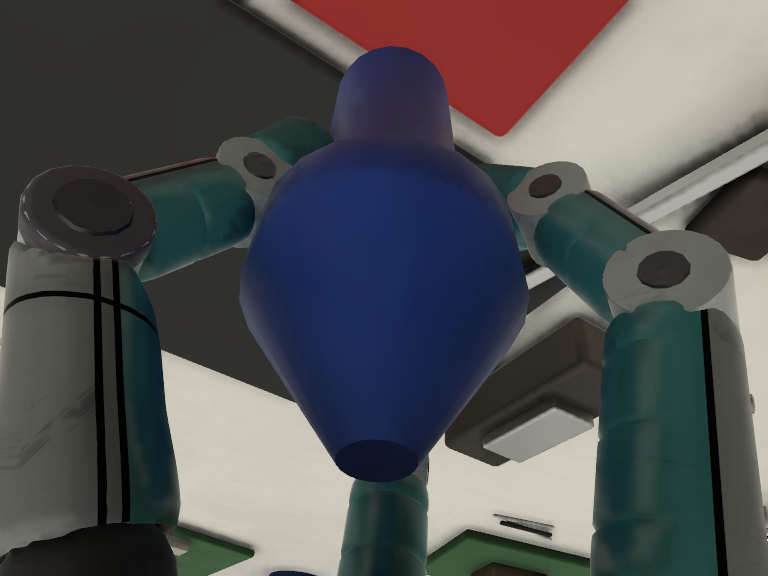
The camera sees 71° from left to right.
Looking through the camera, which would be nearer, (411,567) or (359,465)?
(359,465)

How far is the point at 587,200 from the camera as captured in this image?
3.31 inches

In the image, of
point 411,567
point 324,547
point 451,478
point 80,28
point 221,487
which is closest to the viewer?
point 411,567

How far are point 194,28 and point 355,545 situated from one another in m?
0.245

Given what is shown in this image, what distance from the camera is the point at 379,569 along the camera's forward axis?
9.2 centimetres

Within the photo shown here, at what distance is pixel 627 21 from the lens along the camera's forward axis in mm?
241

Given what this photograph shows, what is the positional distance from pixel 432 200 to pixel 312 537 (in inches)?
32.35

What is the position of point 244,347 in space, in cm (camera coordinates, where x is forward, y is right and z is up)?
(43.8, -11.4, -4.9)

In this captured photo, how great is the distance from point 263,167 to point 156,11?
213 mm

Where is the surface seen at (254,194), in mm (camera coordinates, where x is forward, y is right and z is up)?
(84, -20, 15)

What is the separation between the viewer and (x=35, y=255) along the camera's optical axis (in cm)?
6.1

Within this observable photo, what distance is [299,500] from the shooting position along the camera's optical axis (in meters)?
0.690

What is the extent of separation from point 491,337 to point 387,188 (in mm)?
24

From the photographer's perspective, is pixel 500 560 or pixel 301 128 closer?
pixel 301 128

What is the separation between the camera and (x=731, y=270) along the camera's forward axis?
0.064m

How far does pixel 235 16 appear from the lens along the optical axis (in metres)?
0.248

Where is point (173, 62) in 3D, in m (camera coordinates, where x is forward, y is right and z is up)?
(0.267, -0.105, 0.112)

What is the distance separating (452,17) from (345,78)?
12.9 cm

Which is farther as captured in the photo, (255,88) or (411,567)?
(255,88)

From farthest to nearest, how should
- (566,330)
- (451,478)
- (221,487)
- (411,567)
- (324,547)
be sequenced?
(324,547)
(221,487)
(451,478)
(566,330)
(411,567)

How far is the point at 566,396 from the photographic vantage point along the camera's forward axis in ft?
1.250

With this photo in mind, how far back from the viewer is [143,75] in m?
0.273
